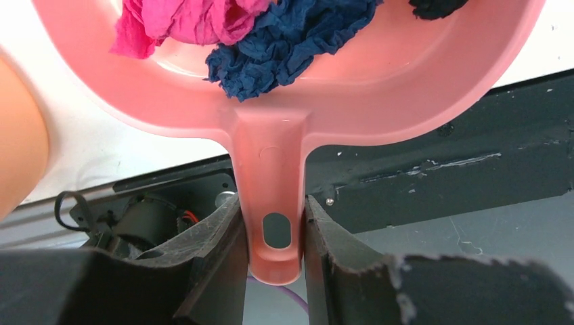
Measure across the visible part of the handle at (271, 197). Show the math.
Actual span: about 2.4 cm
Opposite edges: (239, 197), (303, 197)
Span in the image = 303 - 239 = 64 px
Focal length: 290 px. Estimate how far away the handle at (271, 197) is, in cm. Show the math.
Depth = focal length * actual span / span in the image = 290 * 2.4 / 64 = 10.9 cm
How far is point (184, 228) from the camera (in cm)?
31.3
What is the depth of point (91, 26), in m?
0.100
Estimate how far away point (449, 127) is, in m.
0.270
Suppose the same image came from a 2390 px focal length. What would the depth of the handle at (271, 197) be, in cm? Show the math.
Depth = focal length * actual span / span in the image = 2390 * 2.4 / 64 = 89.6 cm
